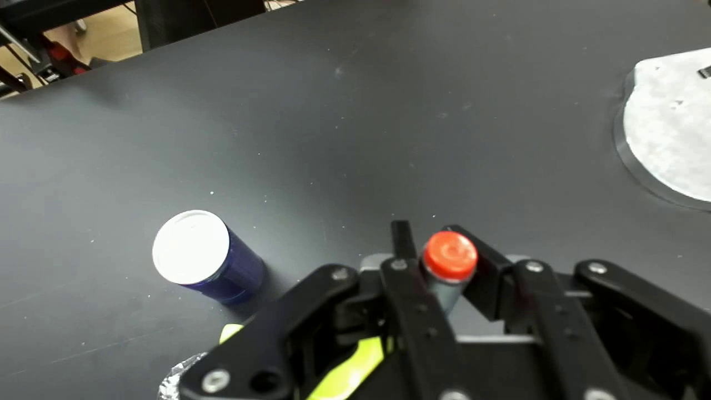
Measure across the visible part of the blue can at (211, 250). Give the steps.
Actual span ≈ 4.8 cm
Opposite edges: (196, 290), (223, 222)
Span in pixels = sqrt((223 - 196)^2 + (290 - 222)^2) = 73 px
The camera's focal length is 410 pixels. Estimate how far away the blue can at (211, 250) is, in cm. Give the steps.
Distance = focal length * actual span / span in pixels = 410 * 4.8 / 73 = 27.0 cm
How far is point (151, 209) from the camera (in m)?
0.40
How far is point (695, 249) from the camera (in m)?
0.37
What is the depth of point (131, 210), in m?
0.40
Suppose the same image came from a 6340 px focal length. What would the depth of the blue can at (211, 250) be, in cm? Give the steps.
Distance = focal length * actual span / span in pixels = 6340 * 4.8 / 73 = 416.9 cm
